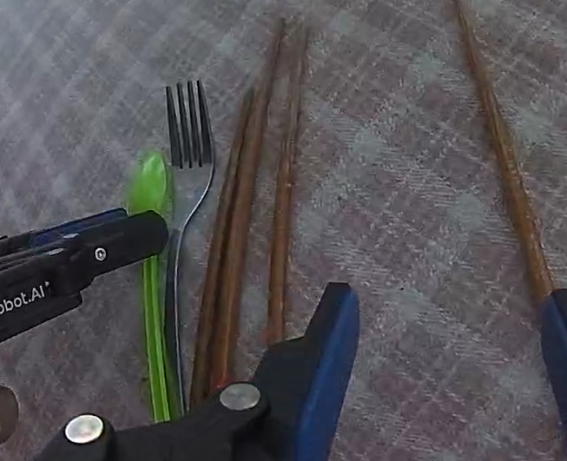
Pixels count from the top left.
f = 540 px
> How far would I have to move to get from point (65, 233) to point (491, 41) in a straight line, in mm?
approx. 192mm
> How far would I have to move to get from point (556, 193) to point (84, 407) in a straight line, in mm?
approx. 236mm
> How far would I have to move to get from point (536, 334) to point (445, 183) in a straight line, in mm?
approx. 63mm
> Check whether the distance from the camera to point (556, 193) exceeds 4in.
yes
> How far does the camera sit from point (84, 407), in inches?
approx. 9.8in
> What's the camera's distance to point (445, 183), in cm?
approx. 18.4cm
